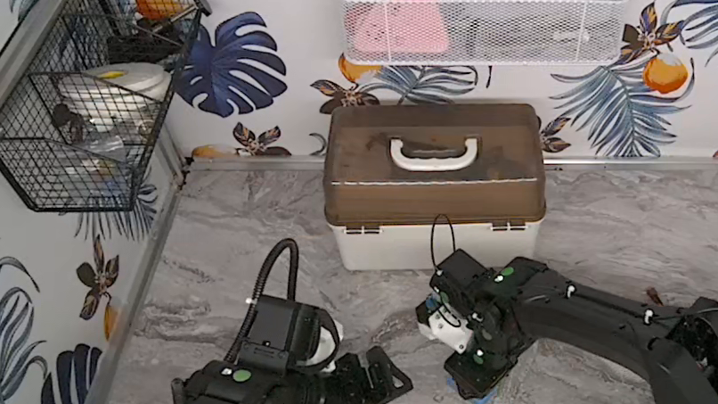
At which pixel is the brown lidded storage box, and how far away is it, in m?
(390, 201), 0.972 m
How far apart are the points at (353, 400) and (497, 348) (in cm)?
18.6
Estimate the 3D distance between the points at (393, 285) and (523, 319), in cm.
41.6
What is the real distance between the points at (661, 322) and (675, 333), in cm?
1.5
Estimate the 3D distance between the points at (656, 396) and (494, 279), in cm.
23.0
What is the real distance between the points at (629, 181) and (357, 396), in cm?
70.5
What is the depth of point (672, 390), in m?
0.540
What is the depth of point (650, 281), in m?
1.088
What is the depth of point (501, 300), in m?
0.706
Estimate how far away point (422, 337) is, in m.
0.915
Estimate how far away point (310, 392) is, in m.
0.701
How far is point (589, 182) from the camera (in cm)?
121.9
